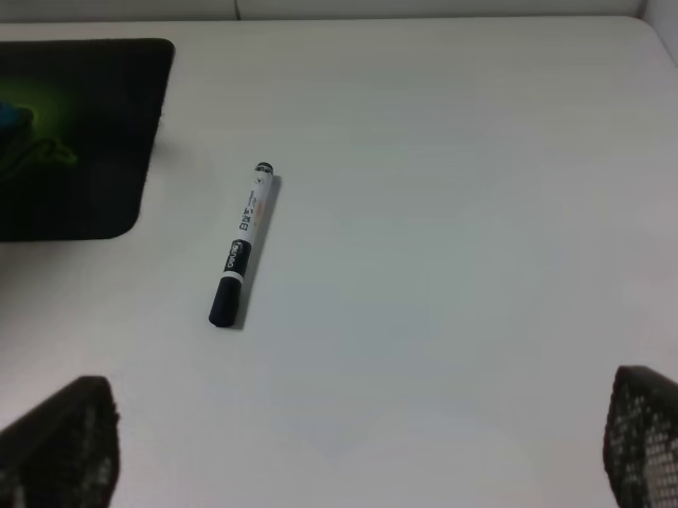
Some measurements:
Q1. Distance, the pen at column 243, row 245 to point column 249, row 233?
A1. roughly 0.5 inches

Q2. For this image, determine the depth of the pen at column 243, row 245.
A2. roughly 17.4 inches

Q3. Which sits closer to the camera, point column 369, row 201 or point column 407, row 21, in this frame?
A3. point column 369, row 201

Q4. Camera distance of point column 257, row 168?
A4. roughly 19.1 inches

